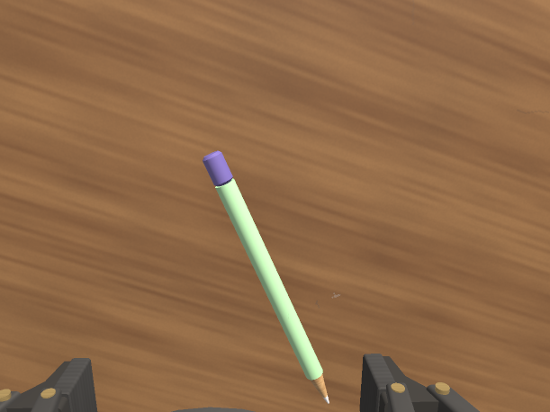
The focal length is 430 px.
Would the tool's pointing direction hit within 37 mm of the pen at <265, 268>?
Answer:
No
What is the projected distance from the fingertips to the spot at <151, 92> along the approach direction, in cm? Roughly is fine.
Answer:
1 cm
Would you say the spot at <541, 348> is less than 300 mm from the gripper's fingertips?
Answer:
Yes
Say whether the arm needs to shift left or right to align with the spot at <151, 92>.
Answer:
Left
